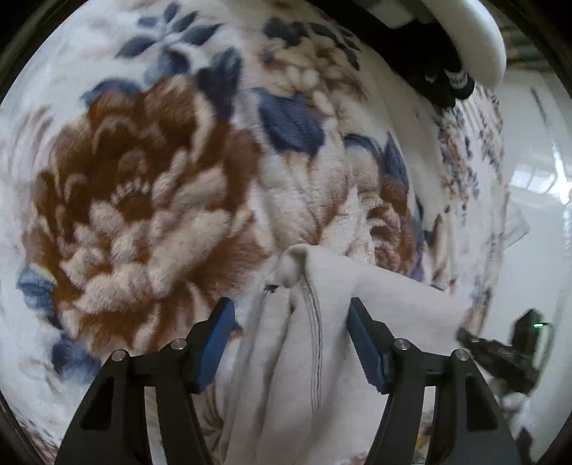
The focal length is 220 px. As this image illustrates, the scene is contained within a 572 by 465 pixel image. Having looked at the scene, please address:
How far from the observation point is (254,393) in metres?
0.094

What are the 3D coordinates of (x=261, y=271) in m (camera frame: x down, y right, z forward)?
(0.016, -0.013, 0.120)

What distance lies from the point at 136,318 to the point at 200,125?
0.341 ft

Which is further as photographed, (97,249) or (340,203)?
(340,203)

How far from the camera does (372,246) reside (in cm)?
16.8

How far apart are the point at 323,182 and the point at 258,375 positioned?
0.396 ft

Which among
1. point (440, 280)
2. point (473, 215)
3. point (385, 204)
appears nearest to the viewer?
point (385, 204)

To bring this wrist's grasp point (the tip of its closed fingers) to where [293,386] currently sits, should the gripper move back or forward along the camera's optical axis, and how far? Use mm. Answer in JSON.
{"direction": "back", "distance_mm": 41}

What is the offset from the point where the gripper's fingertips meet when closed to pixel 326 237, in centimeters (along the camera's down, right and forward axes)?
(-3.7, 2.7, 1.0)

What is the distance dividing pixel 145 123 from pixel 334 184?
0.401 ft

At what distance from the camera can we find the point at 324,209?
0.139 meters

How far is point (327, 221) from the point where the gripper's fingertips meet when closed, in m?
0.056

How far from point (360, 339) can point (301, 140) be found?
0.117m

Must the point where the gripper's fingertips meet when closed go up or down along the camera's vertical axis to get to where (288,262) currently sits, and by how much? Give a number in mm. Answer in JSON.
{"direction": "up", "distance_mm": 23}

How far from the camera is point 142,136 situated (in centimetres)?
8.3

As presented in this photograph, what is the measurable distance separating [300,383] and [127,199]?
0.120 meters

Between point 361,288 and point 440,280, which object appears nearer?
point 361,288

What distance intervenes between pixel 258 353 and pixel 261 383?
0.017 metres

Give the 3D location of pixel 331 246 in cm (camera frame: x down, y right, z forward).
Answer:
(0.3, 3.0, 14.3)

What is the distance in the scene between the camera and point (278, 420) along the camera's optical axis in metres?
0.082

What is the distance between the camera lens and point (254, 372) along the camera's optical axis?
0.328 ft

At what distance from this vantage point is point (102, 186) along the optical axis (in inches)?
2.93

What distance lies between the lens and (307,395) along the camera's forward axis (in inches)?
3.47

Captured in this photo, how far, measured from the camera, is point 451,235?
25.9cm

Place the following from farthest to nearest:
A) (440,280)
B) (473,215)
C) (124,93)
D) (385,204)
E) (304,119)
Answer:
(473,215) → (440,280) → (385,204) → (304,119) → (124,93)

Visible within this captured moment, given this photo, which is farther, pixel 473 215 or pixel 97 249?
pixel 473 215

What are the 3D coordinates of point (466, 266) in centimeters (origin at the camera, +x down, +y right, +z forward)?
(4.6, 33.7, 30.6)
